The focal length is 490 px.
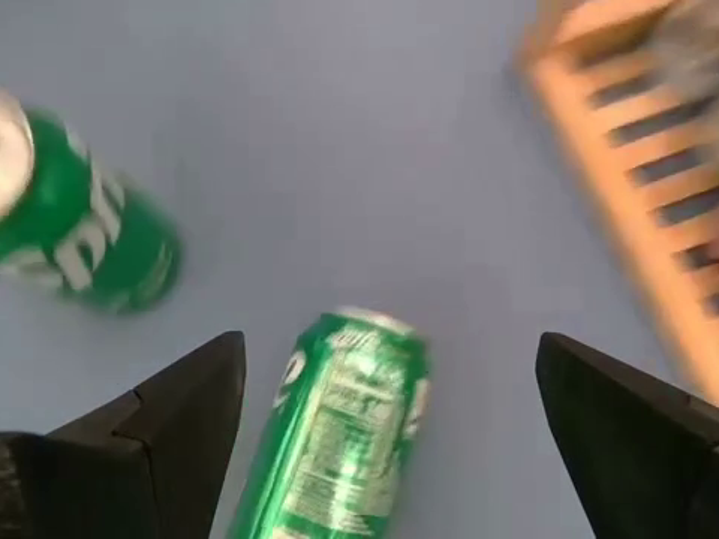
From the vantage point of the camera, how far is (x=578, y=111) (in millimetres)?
283

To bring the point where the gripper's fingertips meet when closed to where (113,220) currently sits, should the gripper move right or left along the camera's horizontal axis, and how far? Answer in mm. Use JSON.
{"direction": "left", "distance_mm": 110}

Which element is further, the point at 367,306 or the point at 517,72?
the point at 517,72

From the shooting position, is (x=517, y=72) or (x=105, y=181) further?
(x=517, y=72)

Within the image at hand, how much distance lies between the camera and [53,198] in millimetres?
169

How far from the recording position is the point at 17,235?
16.8cm

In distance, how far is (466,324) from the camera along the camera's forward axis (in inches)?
10.47

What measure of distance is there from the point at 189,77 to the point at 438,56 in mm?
165

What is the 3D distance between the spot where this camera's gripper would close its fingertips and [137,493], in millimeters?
62

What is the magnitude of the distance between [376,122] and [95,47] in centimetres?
20.4

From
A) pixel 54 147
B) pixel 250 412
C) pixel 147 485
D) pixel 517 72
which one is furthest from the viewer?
pixel 517 72

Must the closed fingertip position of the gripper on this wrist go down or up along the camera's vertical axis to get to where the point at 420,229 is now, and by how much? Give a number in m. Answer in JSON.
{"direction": "up", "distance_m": 0.042}

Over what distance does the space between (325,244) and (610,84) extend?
0.658 ft

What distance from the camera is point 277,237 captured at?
28.6 centimetres

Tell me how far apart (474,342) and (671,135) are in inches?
6.80

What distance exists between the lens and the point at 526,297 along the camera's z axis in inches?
10.63

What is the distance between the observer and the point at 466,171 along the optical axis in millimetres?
295

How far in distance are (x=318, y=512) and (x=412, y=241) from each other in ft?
0.514

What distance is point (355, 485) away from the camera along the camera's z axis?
7.09 inches

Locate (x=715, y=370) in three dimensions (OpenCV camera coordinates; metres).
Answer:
(0.177, 0.050, 0.243)

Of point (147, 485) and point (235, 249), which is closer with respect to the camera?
point (147, 485)

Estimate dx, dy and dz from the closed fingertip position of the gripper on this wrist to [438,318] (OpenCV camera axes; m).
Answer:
(0.035, 0.008, 0.159)

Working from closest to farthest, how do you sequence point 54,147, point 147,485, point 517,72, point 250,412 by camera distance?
point 147,485, point 54,147, point 250,412, point 517,72

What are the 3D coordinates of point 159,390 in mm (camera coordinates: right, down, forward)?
(-31, 18, 73)

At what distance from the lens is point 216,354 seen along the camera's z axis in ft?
0.290

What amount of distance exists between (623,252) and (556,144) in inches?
2.99

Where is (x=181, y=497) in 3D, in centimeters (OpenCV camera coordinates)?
(-2.7, 3.4, 7.1)
